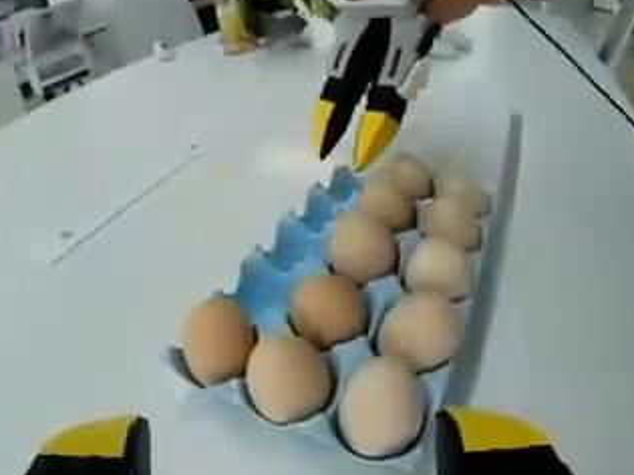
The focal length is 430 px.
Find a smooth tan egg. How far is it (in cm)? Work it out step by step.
Location: (216, 327)
Edge pixels: (184, 351), (251, 329)
Apparent size = sqrt((251 - 184)^2 + (351 - 329)^2) = 71 px
Real size: about 3.6 cm
Distance from the camera = focal length * real size / apparent size = 430 * 3.6 / 71 = 21.8 cm
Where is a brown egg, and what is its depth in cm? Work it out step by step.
Location: (286, 377)
Edge pixels: (248, 385), (328, 371)
Apparent size = sqrt((328 - 248)^2 + (385 - 371)^2) = 81 px
Real size: about 3.7 cm
Distance from the camera = focal length * real size / apparent size = 430 * 3.7 / 81 = 19.6 cm
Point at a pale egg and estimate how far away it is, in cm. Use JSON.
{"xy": [421, 327], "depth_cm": 18.6}
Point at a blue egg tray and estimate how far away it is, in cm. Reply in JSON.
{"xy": [274, 270], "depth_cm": 24.2}
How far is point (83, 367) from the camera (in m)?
0.24
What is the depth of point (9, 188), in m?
0.50
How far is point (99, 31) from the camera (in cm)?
267.2
